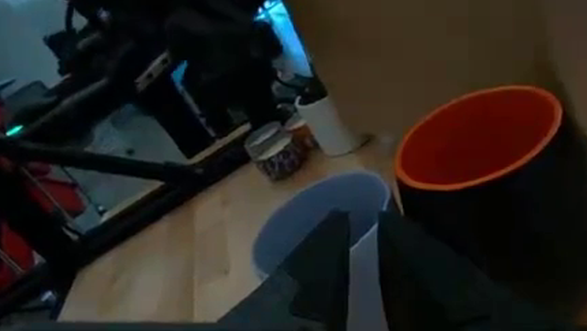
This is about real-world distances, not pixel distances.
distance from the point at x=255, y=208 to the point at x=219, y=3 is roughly 245 millimetres
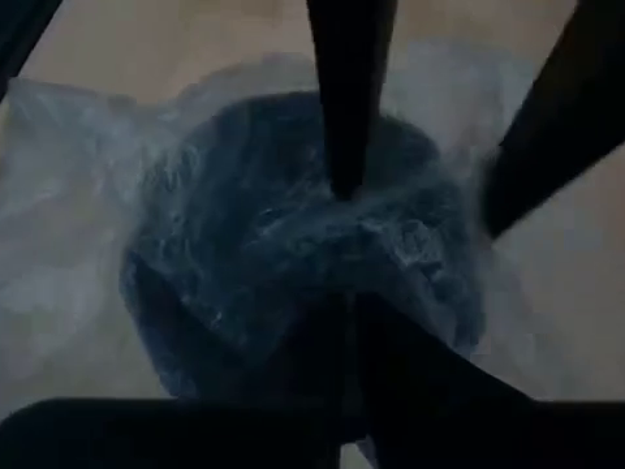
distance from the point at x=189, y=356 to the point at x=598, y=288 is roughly 205 millimetres
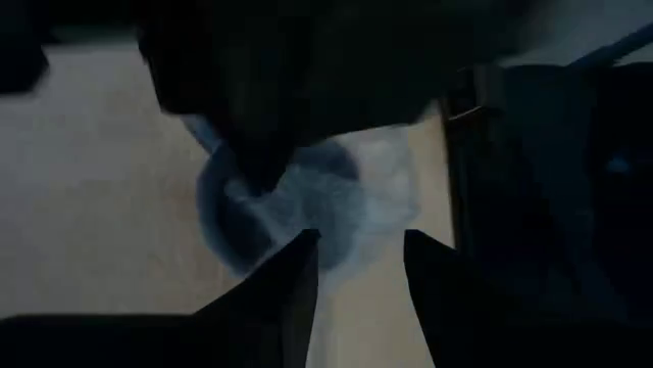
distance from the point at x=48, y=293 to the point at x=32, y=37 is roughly 207 millimetres
